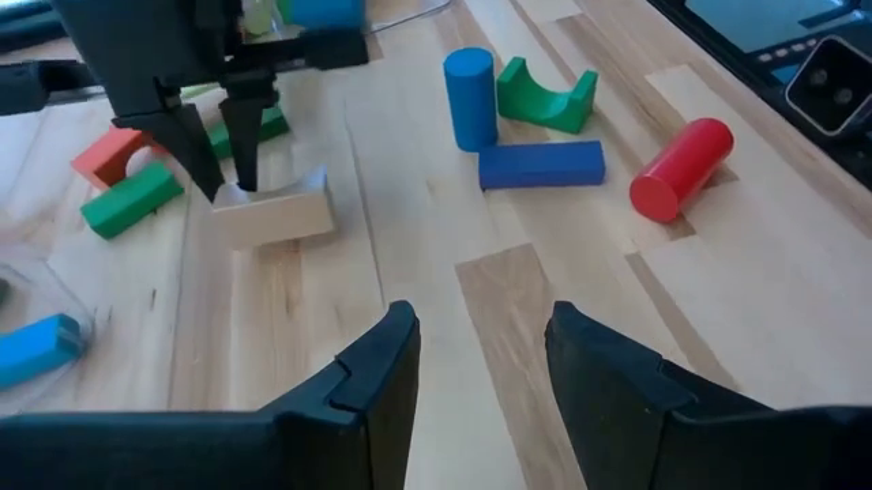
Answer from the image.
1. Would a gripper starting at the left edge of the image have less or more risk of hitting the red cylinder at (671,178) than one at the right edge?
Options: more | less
less
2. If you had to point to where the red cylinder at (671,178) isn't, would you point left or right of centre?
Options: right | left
left
